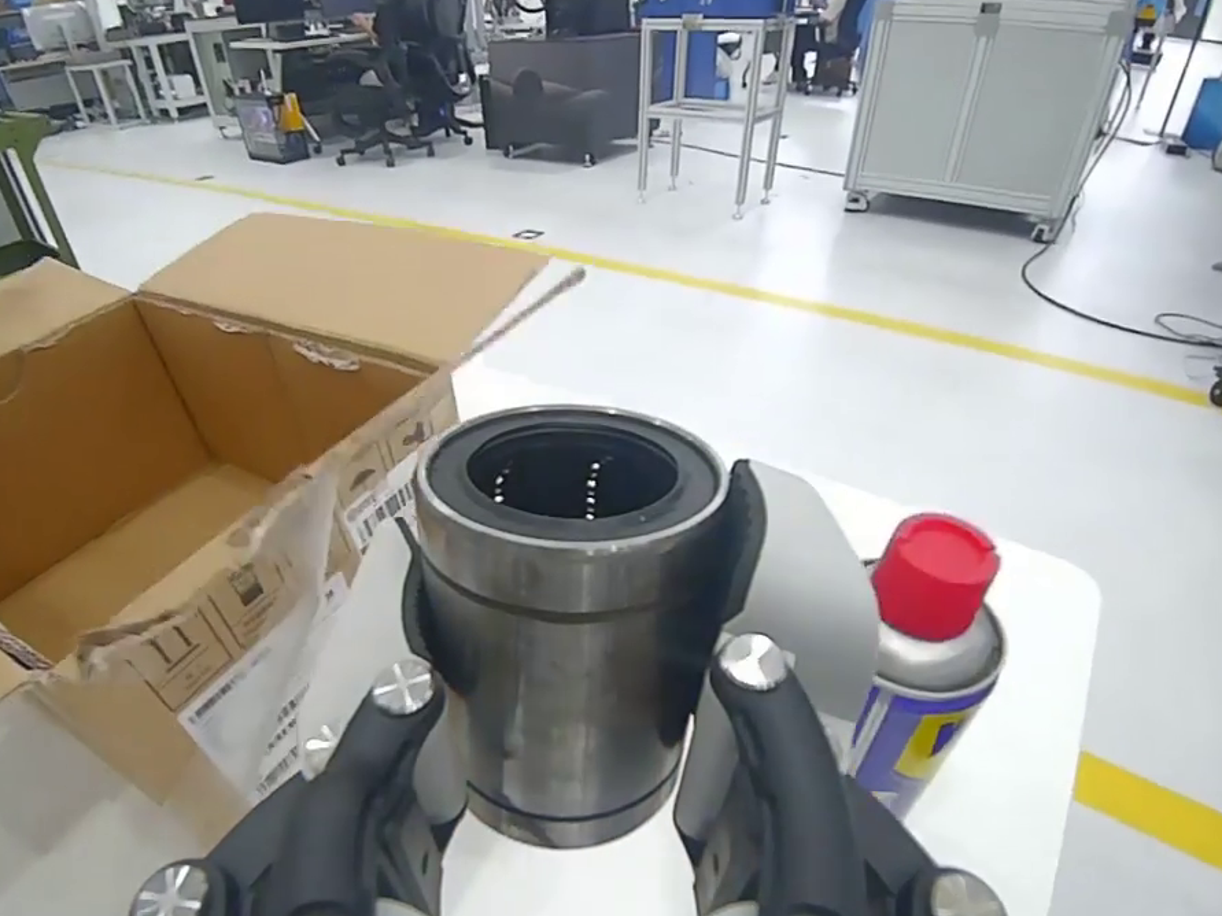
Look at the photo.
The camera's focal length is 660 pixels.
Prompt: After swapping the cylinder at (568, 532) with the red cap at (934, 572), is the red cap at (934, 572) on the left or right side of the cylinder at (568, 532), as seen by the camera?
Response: left

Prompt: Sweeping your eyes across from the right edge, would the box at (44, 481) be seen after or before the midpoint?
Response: after

